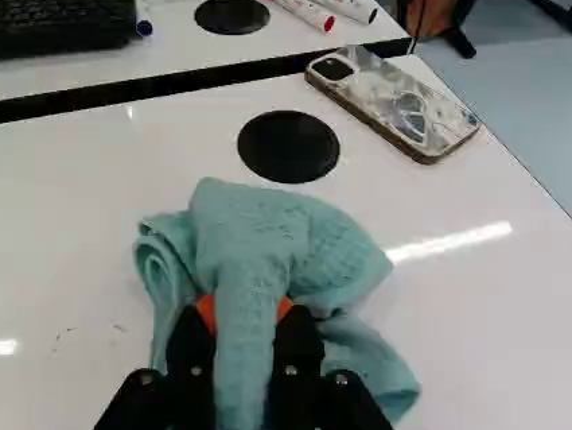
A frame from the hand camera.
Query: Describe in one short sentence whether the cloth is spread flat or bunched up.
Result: The cloth is bunched up.
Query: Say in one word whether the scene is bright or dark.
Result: Bright
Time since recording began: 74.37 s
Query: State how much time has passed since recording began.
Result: 74.37 seconds
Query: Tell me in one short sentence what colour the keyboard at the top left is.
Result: The keyboard is black.
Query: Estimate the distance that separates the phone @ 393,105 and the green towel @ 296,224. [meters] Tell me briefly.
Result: Roughly 0.217 meters in a straight line.
